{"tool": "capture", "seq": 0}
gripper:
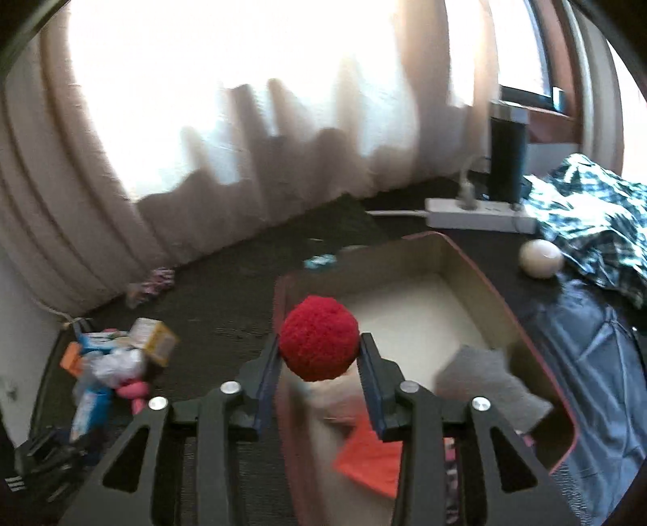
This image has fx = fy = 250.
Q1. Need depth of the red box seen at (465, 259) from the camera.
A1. 199mm.

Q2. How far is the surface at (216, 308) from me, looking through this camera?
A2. 318mm.

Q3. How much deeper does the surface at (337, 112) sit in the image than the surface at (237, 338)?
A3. 55mm.

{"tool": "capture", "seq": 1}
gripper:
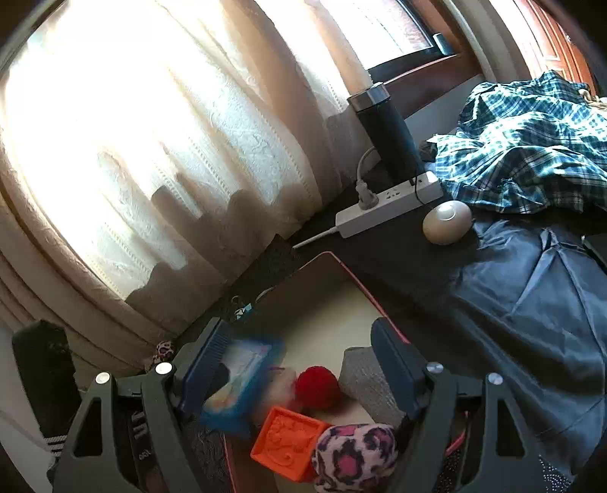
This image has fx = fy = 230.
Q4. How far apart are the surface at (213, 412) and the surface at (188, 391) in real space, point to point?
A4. 130mm.

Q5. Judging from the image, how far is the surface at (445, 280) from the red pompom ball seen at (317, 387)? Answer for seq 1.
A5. 166mm.

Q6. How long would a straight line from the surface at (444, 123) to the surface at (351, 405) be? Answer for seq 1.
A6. 804mm.

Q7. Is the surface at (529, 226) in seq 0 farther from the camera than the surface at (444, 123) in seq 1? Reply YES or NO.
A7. NO.

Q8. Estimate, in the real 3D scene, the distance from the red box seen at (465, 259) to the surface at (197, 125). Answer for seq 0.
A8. 366mm.

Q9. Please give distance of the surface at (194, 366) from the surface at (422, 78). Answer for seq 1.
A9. 859mm.

